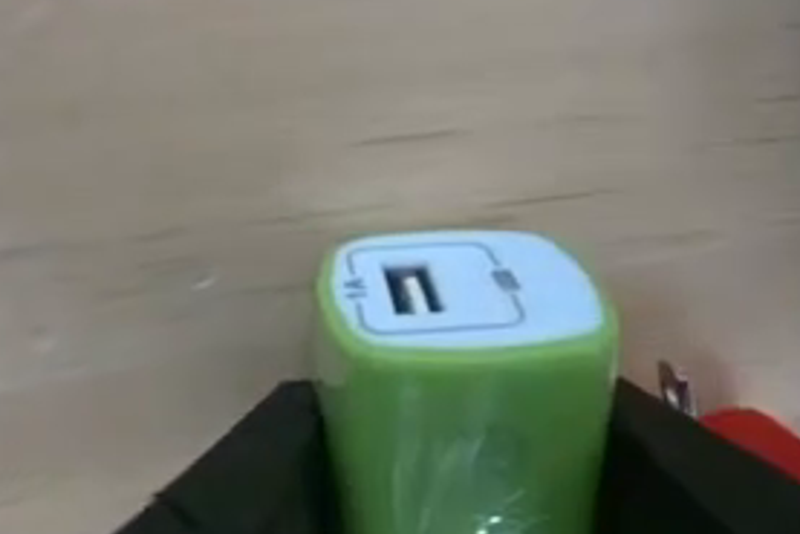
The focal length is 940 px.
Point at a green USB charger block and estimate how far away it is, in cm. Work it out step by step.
Pixel: (463, 431)
Endpoints: (327, 437), (605, 437)
Apparent span = 605 - 327 = 278 px
True span ≈ 2.6 cm
Depth = focal length × true span / apparent span = 940 × 2.6 / 278 = 8.8 cm
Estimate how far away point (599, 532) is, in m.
0.10
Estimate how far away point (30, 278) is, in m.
0.10
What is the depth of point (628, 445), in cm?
8.9
